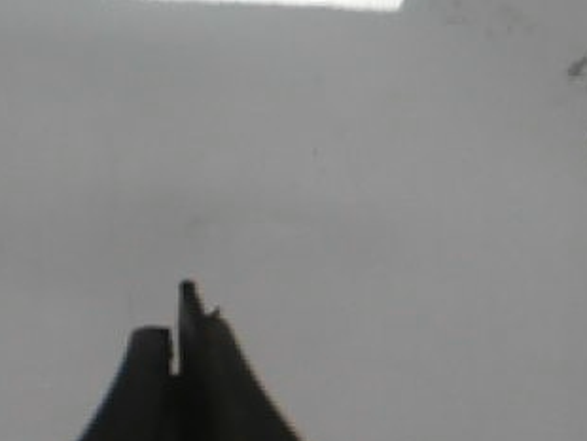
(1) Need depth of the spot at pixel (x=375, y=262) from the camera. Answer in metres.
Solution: 0.382 m.
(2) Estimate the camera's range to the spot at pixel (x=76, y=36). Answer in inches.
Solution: 13.5 in.
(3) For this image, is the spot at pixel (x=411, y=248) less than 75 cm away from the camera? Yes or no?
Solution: Yes.
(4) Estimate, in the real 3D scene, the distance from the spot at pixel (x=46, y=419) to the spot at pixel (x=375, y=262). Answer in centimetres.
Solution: 14.9 cm.
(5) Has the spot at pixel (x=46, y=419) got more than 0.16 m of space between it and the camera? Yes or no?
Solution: Yes.
